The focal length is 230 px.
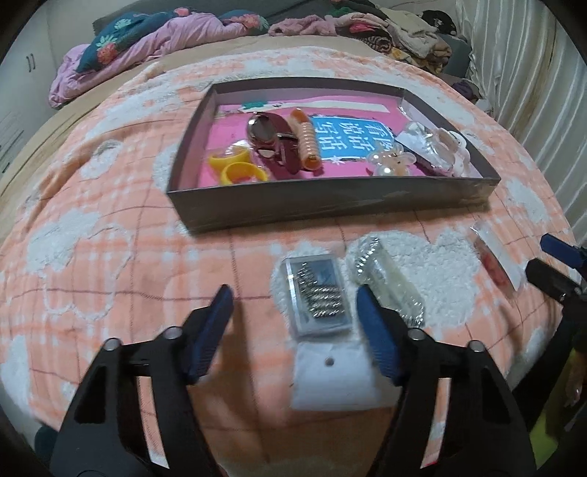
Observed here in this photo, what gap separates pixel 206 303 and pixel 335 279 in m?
0.08

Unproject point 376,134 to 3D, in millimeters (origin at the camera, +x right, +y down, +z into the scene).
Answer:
(98, -117, 235)

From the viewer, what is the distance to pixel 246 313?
0.13m

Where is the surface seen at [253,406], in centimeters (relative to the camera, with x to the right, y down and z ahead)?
(-2.2, 9.6, 9.8)

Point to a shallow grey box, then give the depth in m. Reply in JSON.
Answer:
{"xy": [330, 209], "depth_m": 0.156}

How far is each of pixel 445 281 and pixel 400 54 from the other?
176.0cm

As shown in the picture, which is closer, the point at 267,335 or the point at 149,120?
the point at 267,335

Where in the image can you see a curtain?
[531, 73]

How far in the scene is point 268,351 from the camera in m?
0.12

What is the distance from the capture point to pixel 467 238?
0.542 ft

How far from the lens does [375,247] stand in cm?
13.5

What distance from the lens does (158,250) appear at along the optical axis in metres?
0.14

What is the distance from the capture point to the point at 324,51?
0.55 m

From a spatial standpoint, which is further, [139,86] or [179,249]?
[139,86]

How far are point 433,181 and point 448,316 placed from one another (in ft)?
0.33

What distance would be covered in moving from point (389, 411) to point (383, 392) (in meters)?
0.02

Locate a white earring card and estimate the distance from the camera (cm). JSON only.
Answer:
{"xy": [334, 382], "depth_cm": 9.9}

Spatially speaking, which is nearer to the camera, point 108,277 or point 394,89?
point 108,277

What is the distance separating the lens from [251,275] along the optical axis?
0.14 metres

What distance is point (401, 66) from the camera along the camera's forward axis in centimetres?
53.7
